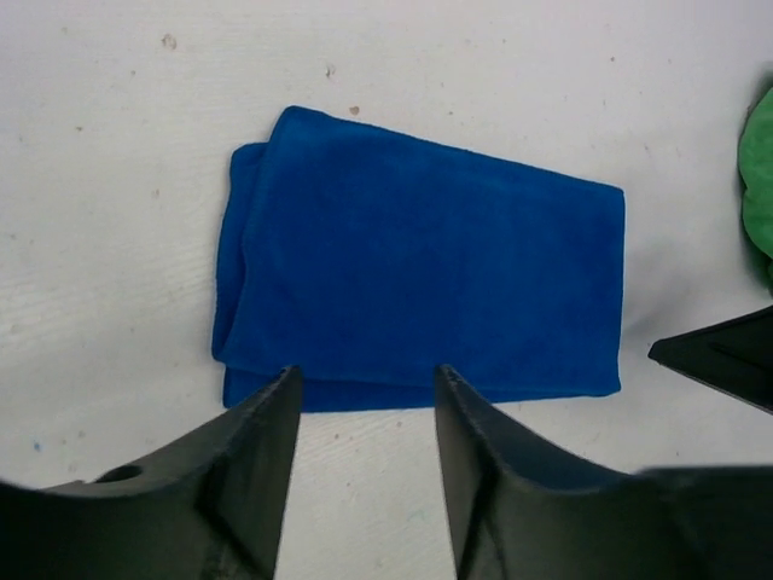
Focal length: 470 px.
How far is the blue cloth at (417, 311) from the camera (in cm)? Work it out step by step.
Real size ≈ 17.1 cm
Edges: (414, 406), (423, 140)
Size in the image = √((423 - 414)² + (406 - 140)²) = 266 px
Distance = focal length · real size / size in the image = 470 · 17.1 / 266 = 30.2 cm
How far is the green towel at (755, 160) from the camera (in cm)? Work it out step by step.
Real size ≈ 13.9 cm
Edges: (755, 108), (755, 244)
Size in the image = 244 - 108 = 136 px
Distance = focal length · real size / size in the image = 470 · 13.9 / 136 = 48.0 cm
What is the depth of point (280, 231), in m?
0.266
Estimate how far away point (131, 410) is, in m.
0.238
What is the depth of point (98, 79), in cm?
23.6
